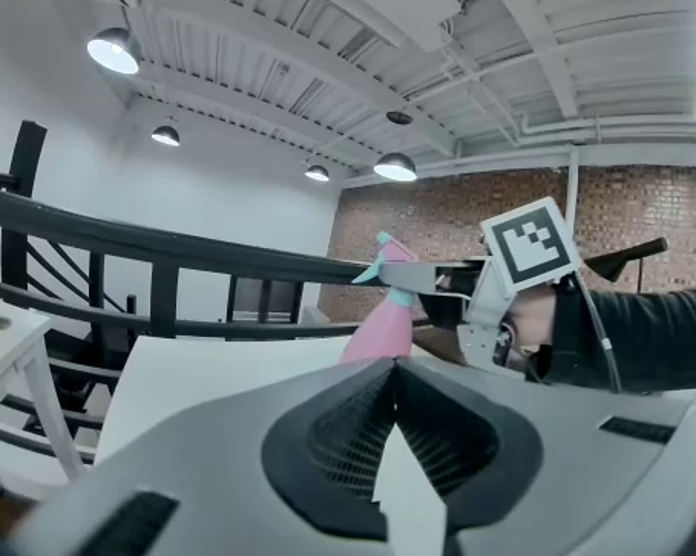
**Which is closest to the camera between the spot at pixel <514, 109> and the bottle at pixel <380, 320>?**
the bottle at pixel <380, 320>

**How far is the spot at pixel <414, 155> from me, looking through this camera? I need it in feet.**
15.2ft

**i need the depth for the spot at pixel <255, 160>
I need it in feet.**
16.7ft

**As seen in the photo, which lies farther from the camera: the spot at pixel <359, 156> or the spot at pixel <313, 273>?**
the spot at pixel <359, 156>

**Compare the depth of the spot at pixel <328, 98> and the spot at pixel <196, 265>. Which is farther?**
the spot at pixel <328, 98>

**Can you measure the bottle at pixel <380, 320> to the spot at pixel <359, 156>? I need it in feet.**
18.1ft

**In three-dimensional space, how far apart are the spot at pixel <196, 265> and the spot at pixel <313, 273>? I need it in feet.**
1.1ft

